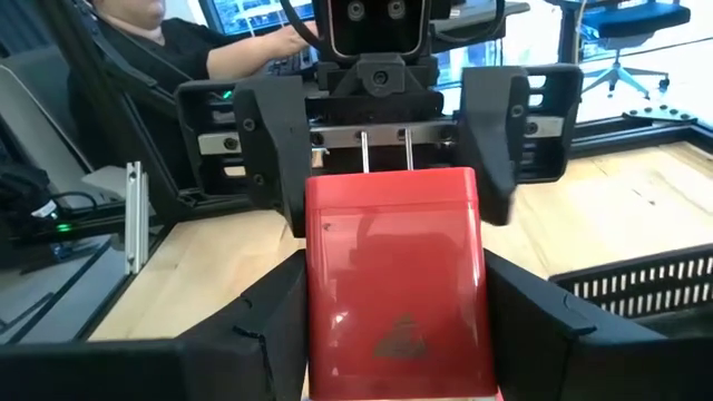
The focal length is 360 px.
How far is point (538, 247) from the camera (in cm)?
36.3
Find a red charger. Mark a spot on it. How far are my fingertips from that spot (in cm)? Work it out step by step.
Where the fingertips would meet: pixel (398, 263), depth ≈ 10.9 cm
Red charger: pixel (399, 328), depth ≈ 8.5 cm
Ahead = object depth − fingertip depth = 8.5 − 10.9 = -2.4 cm
Right of the fingertips ≈ -0.2 cm
Down from the fingertips ≈ 1.1 cm
Distance = √(ahead² + right² + down²) = √((-2.4)² + (-0.2)² + 1.1²) = 2.6 cm
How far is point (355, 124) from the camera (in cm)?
16.4
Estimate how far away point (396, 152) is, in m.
0.168
